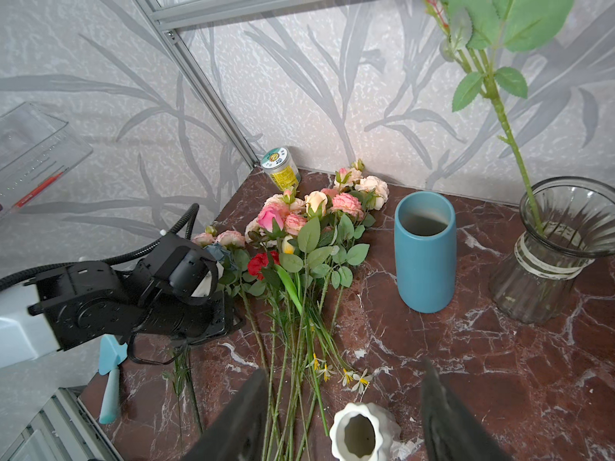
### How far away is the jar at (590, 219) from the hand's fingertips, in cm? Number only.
35.2

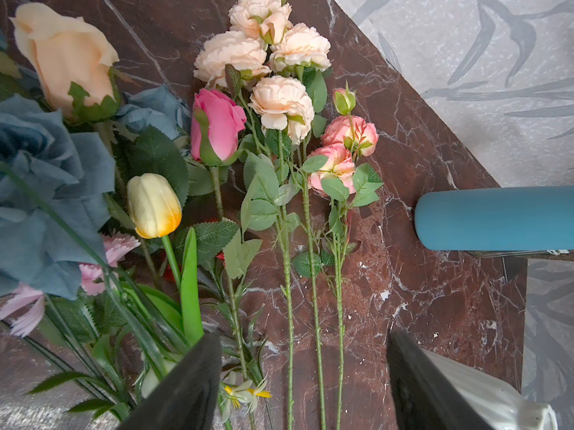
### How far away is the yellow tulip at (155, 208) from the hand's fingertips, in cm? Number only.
14.1

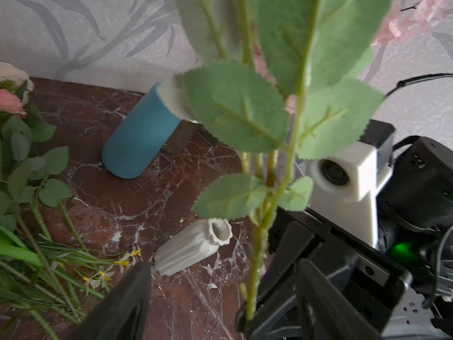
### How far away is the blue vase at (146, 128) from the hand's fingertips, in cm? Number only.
33.3

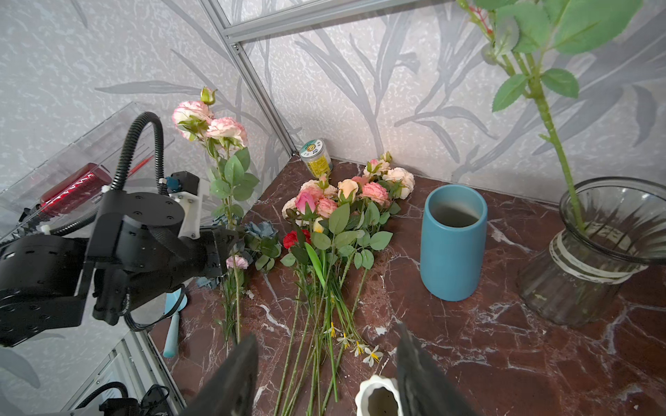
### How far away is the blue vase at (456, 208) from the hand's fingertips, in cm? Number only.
31.2

